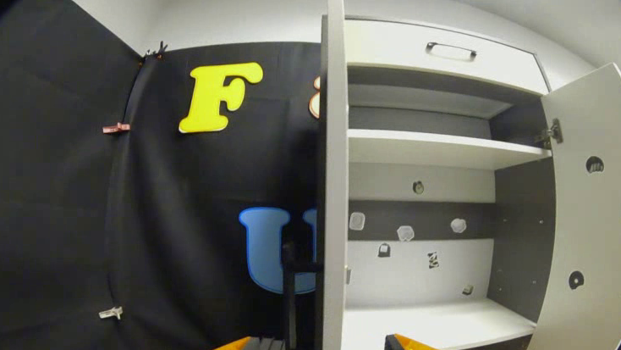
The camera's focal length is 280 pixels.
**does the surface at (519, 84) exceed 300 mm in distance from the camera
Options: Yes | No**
Yes

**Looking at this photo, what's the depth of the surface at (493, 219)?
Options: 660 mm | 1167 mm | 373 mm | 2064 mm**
660 mm

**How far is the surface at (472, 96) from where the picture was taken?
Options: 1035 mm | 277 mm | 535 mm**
535 mm

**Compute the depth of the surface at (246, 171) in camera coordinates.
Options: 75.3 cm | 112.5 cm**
75.3 cm

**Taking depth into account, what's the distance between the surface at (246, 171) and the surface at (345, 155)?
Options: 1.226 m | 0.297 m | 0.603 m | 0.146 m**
0.603 m

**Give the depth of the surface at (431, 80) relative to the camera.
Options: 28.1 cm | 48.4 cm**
48.4 cm

